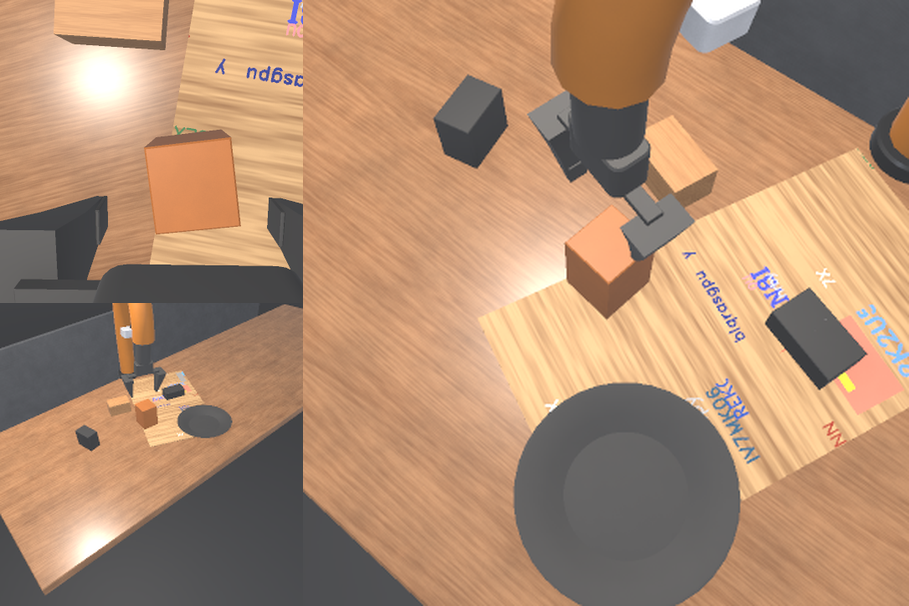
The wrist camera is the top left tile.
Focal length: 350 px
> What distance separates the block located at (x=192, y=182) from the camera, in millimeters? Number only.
220
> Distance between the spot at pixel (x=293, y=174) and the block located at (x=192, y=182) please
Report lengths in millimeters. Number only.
114
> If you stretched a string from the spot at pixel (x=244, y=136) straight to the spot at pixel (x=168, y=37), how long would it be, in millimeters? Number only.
103
